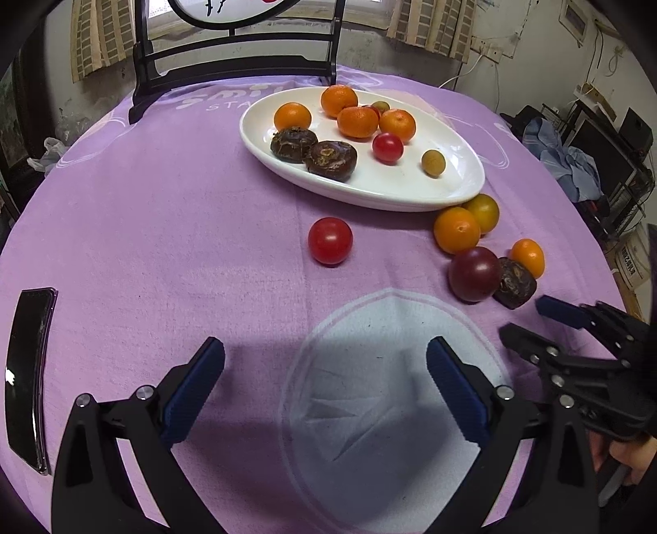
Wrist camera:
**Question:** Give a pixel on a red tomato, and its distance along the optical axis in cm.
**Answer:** 387,147, 21.3cm

